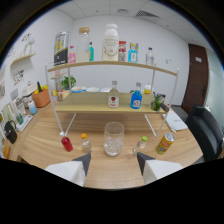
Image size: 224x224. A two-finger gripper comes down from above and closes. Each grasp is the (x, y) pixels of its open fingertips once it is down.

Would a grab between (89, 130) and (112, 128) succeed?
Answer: No

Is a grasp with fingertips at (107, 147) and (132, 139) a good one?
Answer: No

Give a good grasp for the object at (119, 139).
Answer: [[101, 134], [126, 135]]

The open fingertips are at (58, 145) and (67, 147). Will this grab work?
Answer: No

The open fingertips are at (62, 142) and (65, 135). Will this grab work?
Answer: Yes

